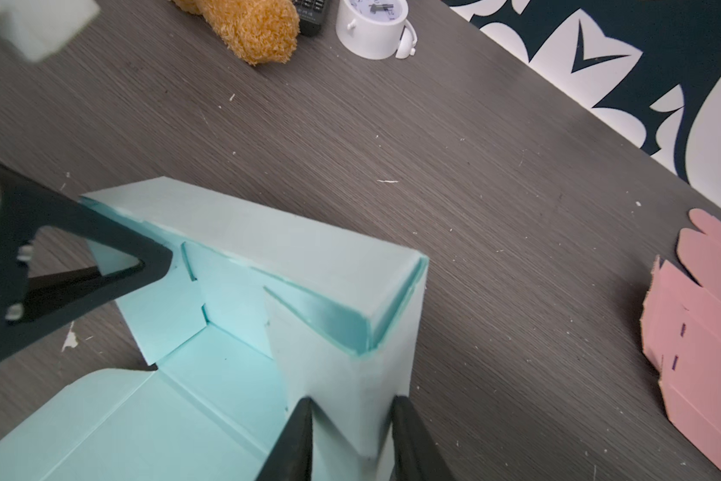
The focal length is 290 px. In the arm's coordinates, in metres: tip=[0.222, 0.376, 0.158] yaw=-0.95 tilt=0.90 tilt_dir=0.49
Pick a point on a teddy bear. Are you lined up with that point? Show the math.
Teddy bear: at (251, 15)
Where the gripper would land if lowered straight down: (351, 410)
Error right in the picture: about -0.080 m
Error up in the picture: about 0.294 m
Picture right, in the arm's axes = (cos(yaw), sin(yaw)) = (cos(-0.95), sin(-0.95)) = (0.582, -0.813)
Picture up, in the arm's axes = (-sin(yaw), cos(yaw)) = (0.813, 0.582)
Move = error right * picture right + error up * picture up = -0.080 * (0.582, -0.813) + 0.294 * (0.813, 0.582) = (0.192, 0.236) m
New position = tip + move = (0.222, 0.376) + (0.192, 0.236) = (0.414, 0.612) m
Length of the move = sqrt(0.192^2 + 0.236^2) = 0.304 m
Lined up (within 0.02 m)? 0.304 >= 0.02, so no
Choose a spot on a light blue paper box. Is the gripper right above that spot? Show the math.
Light blue paper box: at (242, 333)
Where the gripper would land if lowered straight down: (351, 410)
Error right in the picture: about -0.056 m
Error up in the picture: about 0.037 m
Picture right, in the arm's axes = (cos(yaw), sin(yaw)) = (cos(-0.95), sin(-0.95)) = (0.582, -0.813)
Picture up, in the arm's axes = (-sin(yaw), cos(yaw)) = (0.813, 0.582)
Move = error right * picture right + error up * picture up = -0.056 * (0.582, -0.813) + 0.037 * (0.813, 0.582) = (-0.003, 0.067) m
New position = tip + move = (0.222, 0.376) + (-0.003, 0.067) = (0.219, 0.443) m
Length of the move = sqrt((-0.003)^2 + 0.067^2) = 0.067 m
Lined up (within 0.02 m)? 0.067 >= 0.02, so no
